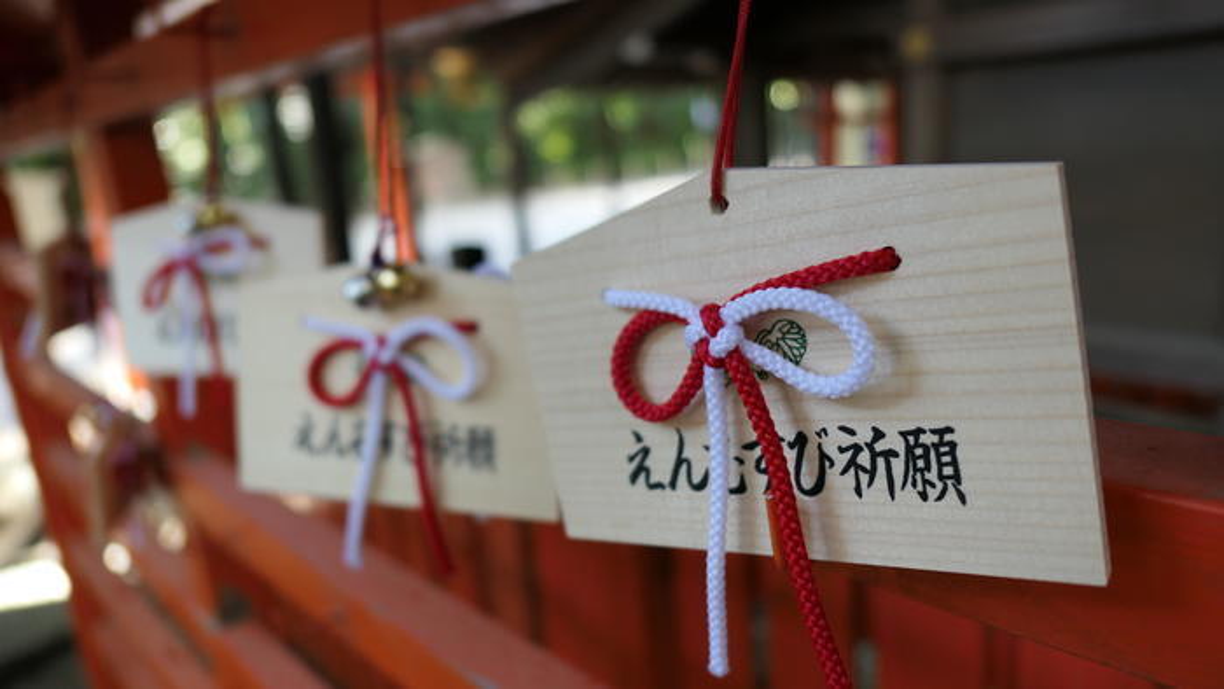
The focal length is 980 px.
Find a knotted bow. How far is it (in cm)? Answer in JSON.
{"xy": [737, 359], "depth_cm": 23.5}
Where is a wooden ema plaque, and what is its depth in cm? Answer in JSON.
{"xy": [861, 453], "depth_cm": 23.3}
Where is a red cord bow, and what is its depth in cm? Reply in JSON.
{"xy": [411, 424], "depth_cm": 35.6}
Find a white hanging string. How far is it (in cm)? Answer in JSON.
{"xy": [719, 399], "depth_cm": 24.2}
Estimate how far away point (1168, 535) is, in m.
0.222
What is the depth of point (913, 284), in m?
0.214
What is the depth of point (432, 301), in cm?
34.9
